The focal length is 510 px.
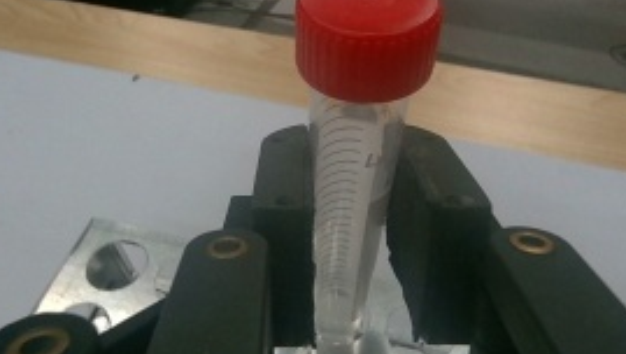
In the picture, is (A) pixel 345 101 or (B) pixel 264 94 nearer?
(A) pixel 345 101

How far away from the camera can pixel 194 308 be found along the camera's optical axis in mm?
60

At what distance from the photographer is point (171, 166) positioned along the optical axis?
28.5 centimetres

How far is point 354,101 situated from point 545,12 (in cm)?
188.0

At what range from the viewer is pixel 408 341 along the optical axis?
0.431 feet

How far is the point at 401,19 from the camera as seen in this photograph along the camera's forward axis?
0.063m

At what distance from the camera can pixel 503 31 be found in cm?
161.1

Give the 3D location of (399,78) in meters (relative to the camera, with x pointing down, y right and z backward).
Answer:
(-0.013, 0.011, -0.067)

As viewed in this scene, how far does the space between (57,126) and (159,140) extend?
6.7 centimetres

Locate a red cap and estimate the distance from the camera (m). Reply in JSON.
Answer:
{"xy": [368, 29], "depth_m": 0.061}

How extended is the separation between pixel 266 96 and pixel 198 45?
86mm

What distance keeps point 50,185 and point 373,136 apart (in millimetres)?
254

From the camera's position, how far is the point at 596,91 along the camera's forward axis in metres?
0.359

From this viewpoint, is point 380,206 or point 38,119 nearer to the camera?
point 380,206

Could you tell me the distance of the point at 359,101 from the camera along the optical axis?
0.068m

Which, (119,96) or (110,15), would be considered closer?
(119,96)

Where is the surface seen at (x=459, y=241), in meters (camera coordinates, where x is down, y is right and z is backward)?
(0.010, 0.022, -0.076)

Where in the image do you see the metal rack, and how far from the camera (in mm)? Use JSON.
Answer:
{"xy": [112, 262], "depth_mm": 157}

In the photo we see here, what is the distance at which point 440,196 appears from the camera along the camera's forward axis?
0.075m
